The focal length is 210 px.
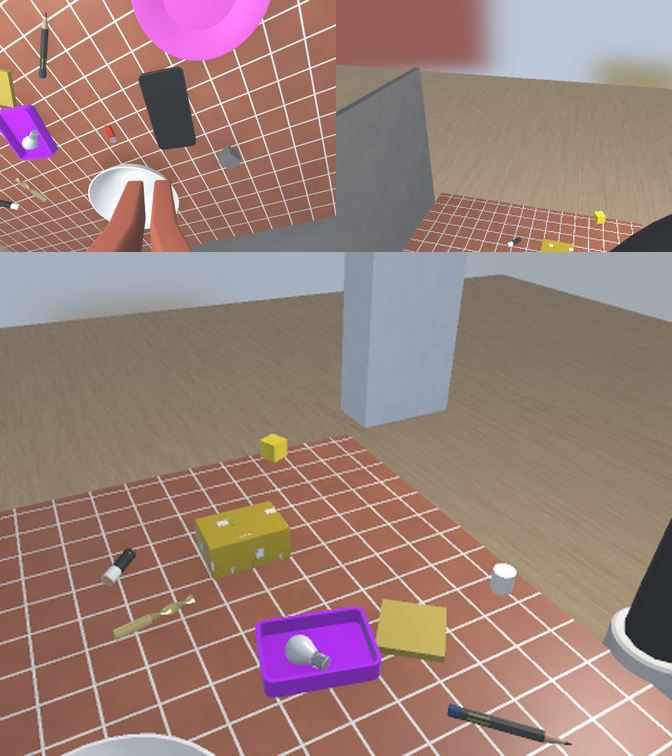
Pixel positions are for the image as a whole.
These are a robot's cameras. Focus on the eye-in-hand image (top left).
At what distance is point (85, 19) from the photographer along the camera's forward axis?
310 millimetres

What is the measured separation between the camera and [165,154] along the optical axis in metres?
0.427

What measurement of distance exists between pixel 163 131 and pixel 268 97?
187mm

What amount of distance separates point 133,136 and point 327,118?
1.123ft

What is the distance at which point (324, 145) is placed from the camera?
1.281 feet

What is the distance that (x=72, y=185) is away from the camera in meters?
0.496

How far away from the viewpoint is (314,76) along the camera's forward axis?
32.9cm

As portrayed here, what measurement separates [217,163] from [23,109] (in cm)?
37.2

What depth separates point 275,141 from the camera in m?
0.394

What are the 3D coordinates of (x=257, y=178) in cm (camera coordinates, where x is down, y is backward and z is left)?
(11.0, -44.4, -18.6)

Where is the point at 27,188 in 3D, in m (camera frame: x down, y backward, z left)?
(0.146, -0.499, 0.328)

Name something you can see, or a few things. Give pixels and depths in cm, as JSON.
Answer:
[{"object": "phone", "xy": [168, 108], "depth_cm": 36.5}, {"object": "cube", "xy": [229, 158], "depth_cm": 38.5}, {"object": "USB stick", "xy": [110, 133], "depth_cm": 40.0}, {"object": "tray", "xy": [22, 129], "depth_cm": 41.7}, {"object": "pencil", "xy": [44, 48], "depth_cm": 32.5}, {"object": "bulb", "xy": [31, 140], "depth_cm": 40.3}]

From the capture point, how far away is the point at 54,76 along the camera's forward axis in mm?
359

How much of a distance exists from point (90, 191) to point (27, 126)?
0.580ft

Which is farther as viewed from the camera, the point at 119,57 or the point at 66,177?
the point at 66,177

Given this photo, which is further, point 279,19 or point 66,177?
point 66,177

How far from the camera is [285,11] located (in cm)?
28.7
